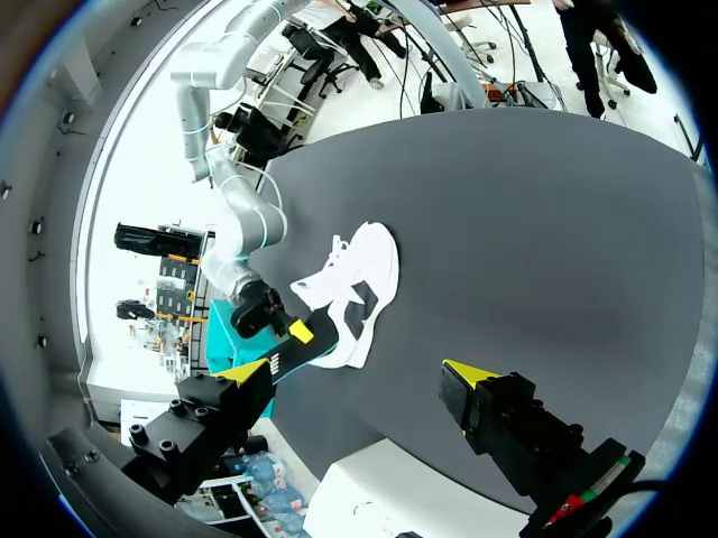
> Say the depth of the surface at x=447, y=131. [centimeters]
I'd estimate 39.6 centimeters.
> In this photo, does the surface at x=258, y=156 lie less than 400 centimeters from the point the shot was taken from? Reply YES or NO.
YES
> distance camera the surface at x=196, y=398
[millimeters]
Estimated at 58 millimeters.
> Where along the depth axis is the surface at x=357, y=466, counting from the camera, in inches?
Somewhere near 11.1 inches.
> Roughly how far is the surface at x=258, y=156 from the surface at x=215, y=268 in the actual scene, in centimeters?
Somewhere around 233.0 centimeters.
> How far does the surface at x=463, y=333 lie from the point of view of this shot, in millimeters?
It's about 330 millimeters away.
